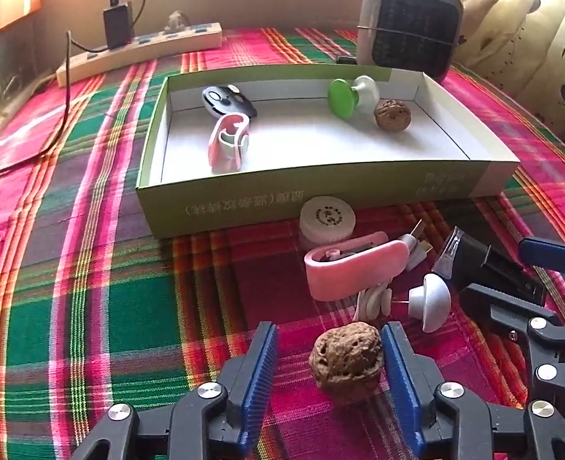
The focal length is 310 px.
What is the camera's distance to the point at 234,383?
0.266 ft

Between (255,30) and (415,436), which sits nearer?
(415,436)

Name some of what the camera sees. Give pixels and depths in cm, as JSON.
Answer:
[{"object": "walnut", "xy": [347, 364], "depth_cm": 9.9}, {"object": "cloth", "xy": [75, 312], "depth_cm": 13.0}]

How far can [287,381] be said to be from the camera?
0.12 metres

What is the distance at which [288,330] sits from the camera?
13.0 cm

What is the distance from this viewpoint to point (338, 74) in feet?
0.82

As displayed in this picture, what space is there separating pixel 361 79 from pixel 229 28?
0.40 meters

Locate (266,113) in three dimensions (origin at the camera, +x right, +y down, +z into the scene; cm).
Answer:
(-1.5, -9.5, 24.4)

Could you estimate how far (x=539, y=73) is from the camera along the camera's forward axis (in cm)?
51.6

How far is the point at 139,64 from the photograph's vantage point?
1.171 feet

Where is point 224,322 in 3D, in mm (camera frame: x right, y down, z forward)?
(-26, 40, 132)

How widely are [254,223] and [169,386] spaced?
3.59 inches

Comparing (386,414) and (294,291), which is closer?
(386,414)

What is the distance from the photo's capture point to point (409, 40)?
278 mm

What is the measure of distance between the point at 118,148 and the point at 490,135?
0.29 m

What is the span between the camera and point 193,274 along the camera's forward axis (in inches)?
5.78

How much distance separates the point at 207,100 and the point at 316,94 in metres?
0.10

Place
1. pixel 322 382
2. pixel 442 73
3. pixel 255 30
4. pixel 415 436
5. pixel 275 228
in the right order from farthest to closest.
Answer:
pixel 255 30 → pixel 442 73 → pixel 275 228 → pixel 322 382 → pixel 415 436
